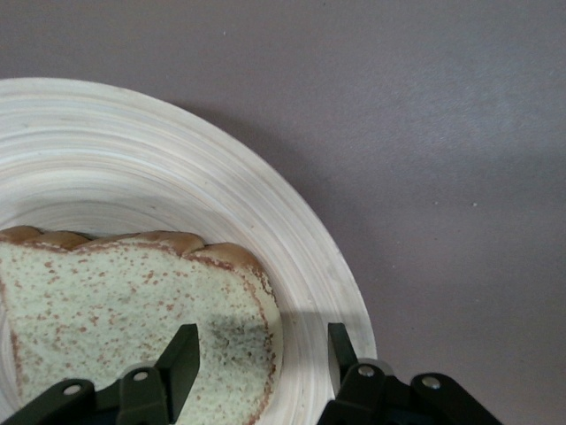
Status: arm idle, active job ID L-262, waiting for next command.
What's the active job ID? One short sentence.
The active job ID is L-262.
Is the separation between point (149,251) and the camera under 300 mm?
Yep.
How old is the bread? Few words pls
Can't tell from the photo
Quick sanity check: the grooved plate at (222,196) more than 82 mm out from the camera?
Yep.
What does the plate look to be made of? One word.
Wood
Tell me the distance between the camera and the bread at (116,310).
Approx. 162 mm.
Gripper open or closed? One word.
Open
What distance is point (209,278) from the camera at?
Approx. 153 mm.
